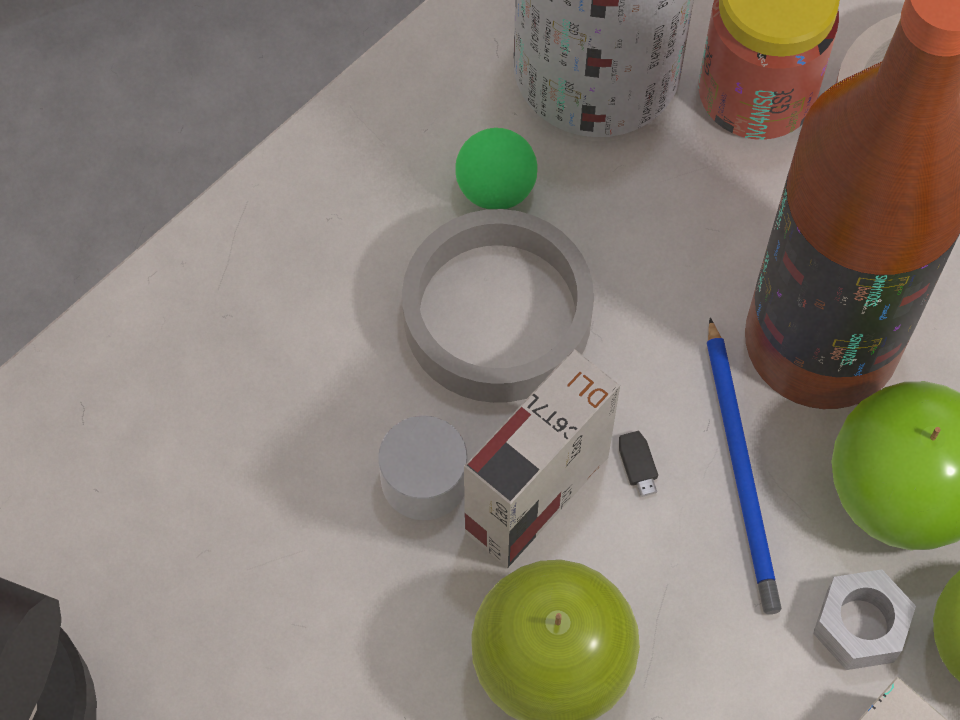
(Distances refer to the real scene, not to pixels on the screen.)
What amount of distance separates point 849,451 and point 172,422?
0.318 m

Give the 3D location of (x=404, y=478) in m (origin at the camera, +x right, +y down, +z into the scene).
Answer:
(-0.034, 0.054, 0.962)

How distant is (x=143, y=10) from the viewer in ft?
7.212

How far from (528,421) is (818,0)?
0.251 metres

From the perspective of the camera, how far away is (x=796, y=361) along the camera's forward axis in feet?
3.184

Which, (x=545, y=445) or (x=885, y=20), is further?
(x=885, y=20)

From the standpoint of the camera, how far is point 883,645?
0.942m

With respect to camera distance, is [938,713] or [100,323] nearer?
[938,713]

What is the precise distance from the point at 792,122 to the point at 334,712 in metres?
0.368

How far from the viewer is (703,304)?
103.0 cm

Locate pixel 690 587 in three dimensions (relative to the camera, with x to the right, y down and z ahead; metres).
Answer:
(0.097, 0.105, 0.974)

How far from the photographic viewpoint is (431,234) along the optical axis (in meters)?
1.018

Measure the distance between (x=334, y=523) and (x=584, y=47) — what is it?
0.251m

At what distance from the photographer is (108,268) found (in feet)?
6.829

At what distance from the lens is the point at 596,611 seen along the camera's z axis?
90.2cm

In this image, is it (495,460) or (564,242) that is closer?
(495,460)

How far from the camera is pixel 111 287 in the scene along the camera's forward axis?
3.389ft
